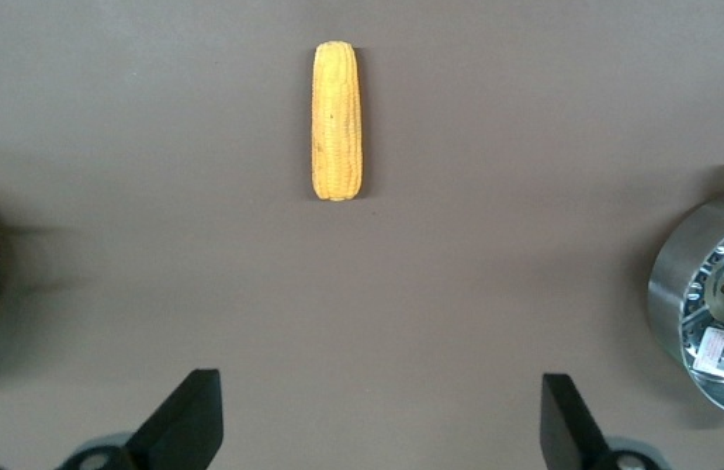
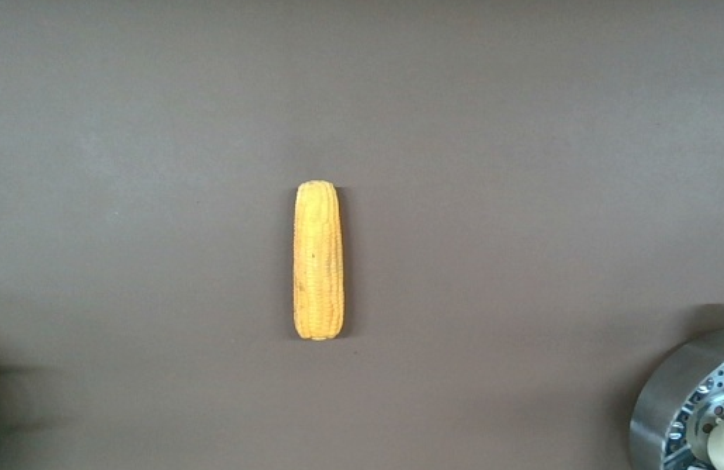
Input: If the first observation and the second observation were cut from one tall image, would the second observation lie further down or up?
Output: up
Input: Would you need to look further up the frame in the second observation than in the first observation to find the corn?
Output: no
